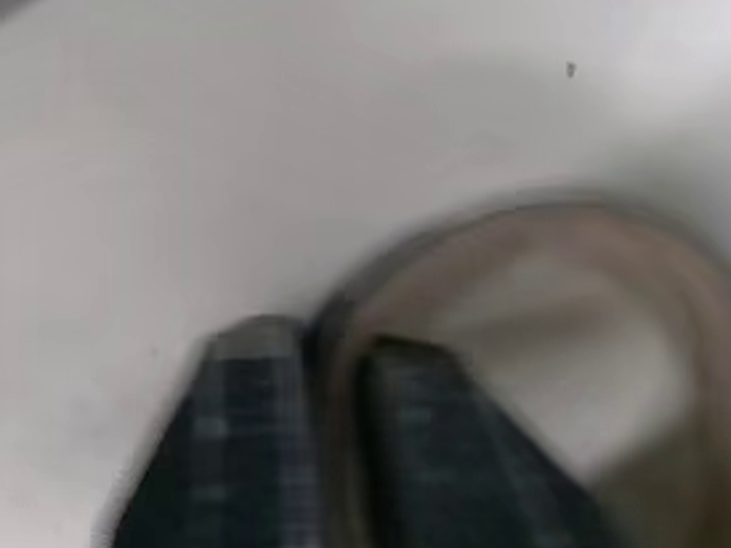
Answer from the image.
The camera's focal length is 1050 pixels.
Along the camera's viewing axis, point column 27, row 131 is 0.102 m out.
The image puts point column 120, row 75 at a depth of 0.104 m.
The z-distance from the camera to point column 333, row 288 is 0.108 m.
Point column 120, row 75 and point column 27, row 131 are 0.011 m apart.
